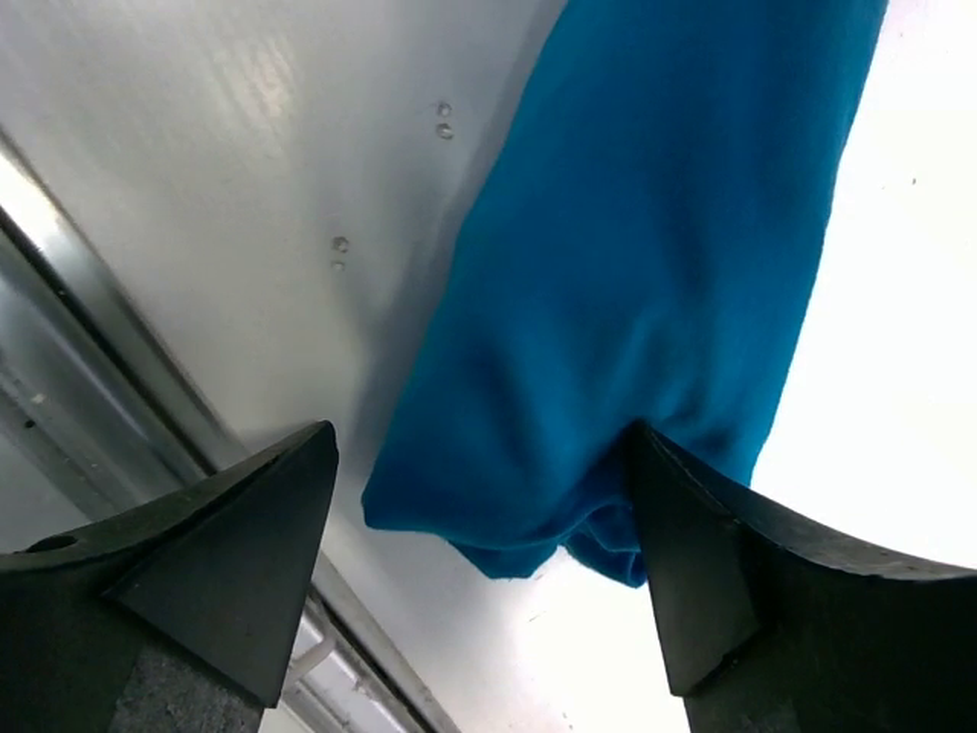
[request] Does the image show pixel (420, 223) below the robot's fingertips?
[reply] no
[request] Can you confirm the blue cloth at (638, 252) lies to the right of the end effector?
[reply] yes
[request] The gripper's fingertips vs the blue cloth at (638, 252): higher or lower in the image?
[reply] lower
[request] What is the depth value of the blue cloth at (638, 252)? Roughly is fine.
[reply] about 5 inches
